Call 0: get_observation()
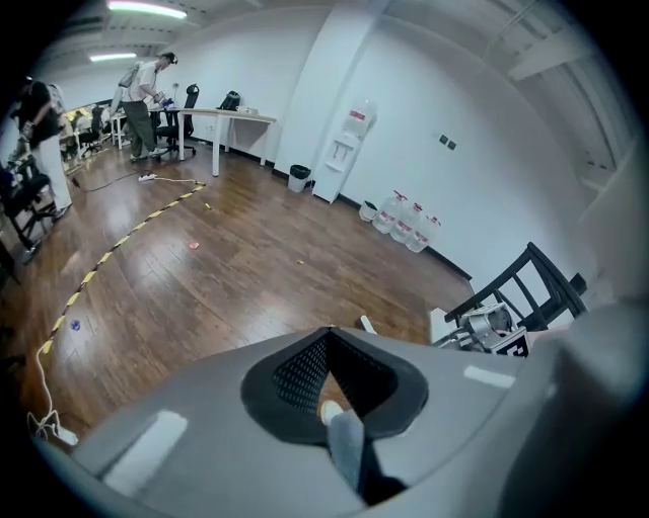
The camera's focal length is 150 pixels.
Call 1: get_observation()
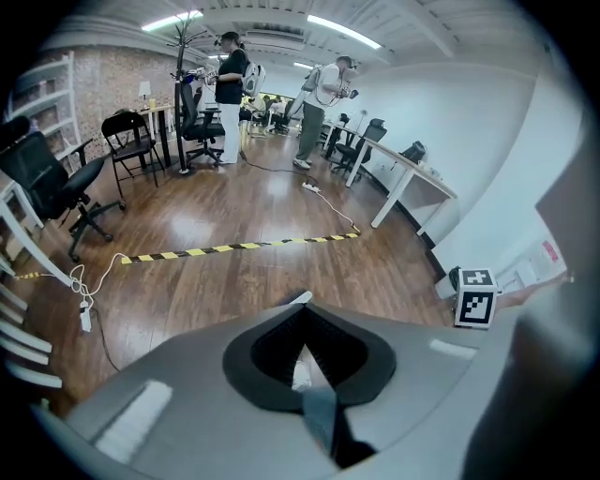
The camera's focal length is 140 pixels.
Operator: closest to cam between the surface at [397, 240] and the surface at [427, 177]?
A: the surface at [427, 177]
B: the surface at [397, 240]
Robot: A: the surface at [427, 177]
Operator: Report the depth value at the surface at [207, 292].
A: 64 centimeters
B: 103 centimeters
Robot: A: 64 centimeters
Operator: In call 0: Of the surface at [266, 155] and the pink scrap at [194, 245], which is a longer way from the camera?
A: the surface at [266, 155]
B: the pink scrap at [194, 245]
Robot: A: the surface at [266, 155]
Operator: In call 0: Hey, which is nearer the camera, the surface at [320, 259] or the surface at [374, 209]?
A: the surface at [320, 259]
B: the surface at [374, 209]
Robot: A: the surface at [320, 259]
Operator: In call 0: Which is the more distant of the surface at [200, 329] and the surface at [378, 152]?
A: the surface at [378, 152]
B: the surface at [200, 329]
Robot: A: the surface at [378, 152]
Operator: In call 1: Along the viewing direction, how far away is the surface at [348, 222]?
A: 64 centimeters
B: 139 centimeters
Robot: B: 139 centimeters
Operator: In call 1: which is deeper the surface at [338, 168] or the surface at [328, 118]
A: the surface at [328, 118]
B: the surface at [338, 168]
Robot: A: the surface at [328, 118]
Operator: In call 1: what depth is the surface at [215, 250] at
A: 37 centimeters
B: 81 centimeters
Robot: B: 81 centimeters
